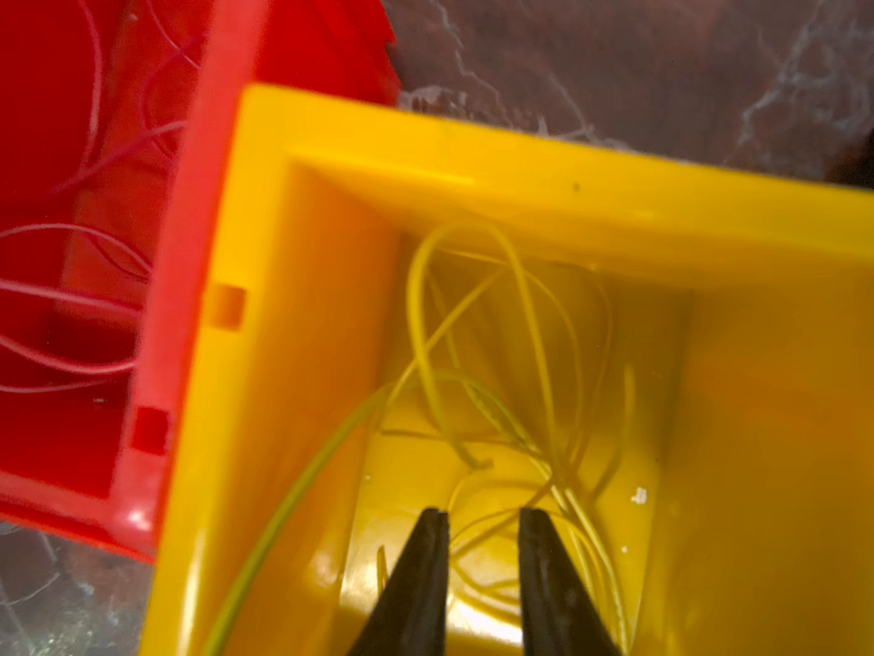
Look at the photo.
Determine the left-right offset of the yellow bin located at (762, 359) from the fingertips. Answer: 6.5 cm to the right
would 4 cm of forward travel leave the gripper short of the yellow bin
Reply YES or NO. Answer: NO
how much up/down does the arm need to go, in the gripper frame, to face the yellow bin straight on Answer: 3.0 cm up
